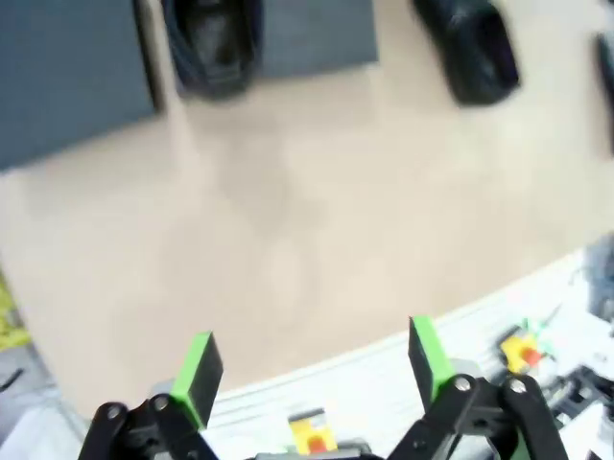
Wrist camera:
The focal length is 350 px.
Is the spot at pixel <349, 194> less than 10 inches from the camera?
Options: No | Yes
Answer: No
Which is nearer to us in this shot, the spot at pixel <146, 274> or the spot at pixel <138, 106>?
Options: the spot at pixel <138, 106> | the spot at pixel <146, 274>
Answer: the spot at pixel <138, 106>
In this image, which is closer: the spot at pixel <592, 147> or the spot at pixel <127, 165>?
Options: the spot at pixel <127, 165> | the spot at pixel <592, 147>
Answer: the spot at pixel <127, 165>
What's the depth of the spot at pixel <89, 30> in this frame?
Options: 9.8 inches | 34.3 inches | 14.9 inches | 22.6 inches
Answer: 9.8 inches
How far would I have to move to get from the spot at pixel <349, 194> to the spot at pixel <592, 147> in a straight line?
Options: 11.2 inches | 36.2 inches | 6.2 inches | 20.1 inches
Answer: 20.1 inches
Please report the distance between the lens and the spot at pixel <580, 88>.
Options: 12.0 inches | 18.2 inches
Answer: 18.2 inches
